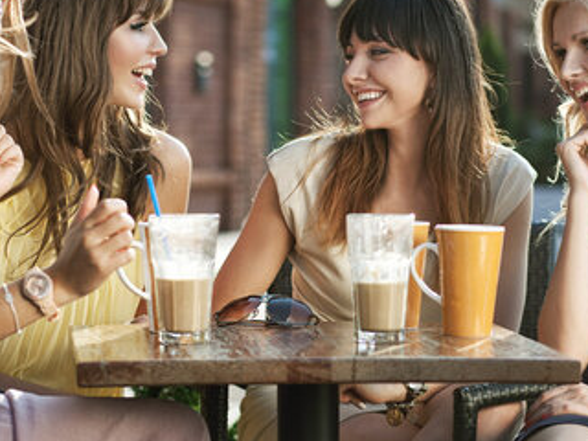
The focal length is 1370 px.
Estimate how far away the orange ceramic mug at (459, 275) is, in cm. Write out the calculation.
Edge pixels: (456, 223), (456, 338)
Physical span ≈ 18.3 cm
Span in the image = 338 - 223 = 115 px
Depth = focal length * physical span / span in the image = 1370 * 18.3 / 115 = 218.0 cm
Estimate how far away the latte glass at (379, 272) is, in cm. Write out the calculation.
Edge pixels: (376, 213), (376, 345)
Physical span ≈ 20.2 cm
Span in the image = 345 - 213 = 132 px
Depth = focal length * physical span / span in the image = 1370 * 20.2 / 132 = 209.7 cm
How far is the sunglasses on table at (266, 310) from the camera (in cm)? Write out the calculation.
Edge pixels: (215, 314), (317, 318)
Physical span ≈ 17.8 cm
Span in the image = sqrt((317 - 215)^2 + (318 - 314)^2) = 102 px
Depth = focal length * physical span / span in the image = 1370 * 17.8 / 102 = 239.1 cm
